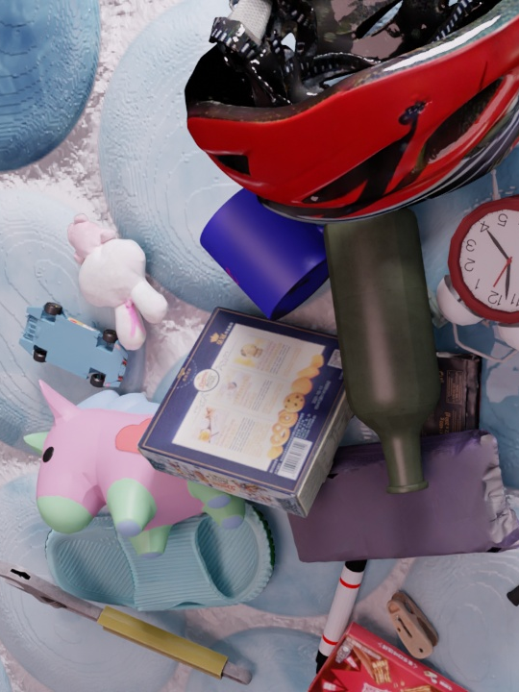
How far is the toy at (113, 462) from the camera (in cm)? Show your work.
Opposite edges: (24, 439), (246, 504)
Actual size ≈ 20.6 cm
Size in pixels = √((246 - 24)² + (504 - 439)²) = 231 px
Focal length ≈ 880 px
Distance = focal length · actual size / size in pixels = 880 · 20.6 / 231 = 78.5 cm
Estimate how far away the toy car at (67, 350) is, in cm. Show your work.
Opposite edges: (25, 324), (126, 368)
Actual size ≈ 10.4 cm
Size in pixels = √((126 - 25)² + (368 - 324)²) = 110 px
Distance = focal length · actual size / size in pixels = 880 · 10.4 / 110 = 83.2 cm
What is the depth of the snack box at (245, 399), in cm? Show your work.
Opposite edges: (174, 379), (343, 435)
Actual size ≈ 14.5 cm
Size in pixels = √((343 - 174)² + (435 - 379)²) = 178 px
Distance = focal length · actual size / size in pixels = 880 · 14.5 / 178 = 71.7 cm
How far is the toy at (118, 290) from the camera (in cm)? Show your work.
Opposite edges: (74, 217), (159, 322)
Actual size ≈ 12.2 cm
Size in pixels = √((159 - 74)² + (322 - 217)²) = 135 px
Distance = focal length · actual size / size in pixels = 880 · 12.2 / 135 = 79.5 cm
